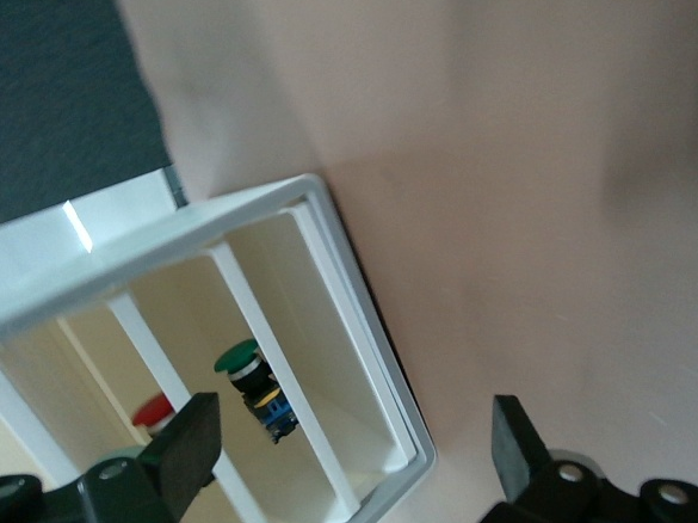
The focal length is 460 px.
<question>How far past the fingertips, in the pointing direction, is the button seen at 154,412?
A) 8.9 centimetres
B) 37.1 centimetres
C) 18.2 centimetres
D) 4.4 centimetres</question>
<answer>C</answer>
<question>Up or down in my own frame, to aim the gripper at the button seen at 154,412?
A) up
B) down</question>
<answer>B</answer>
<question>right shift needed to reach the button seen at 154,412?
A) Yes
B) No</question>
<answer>B</answer>
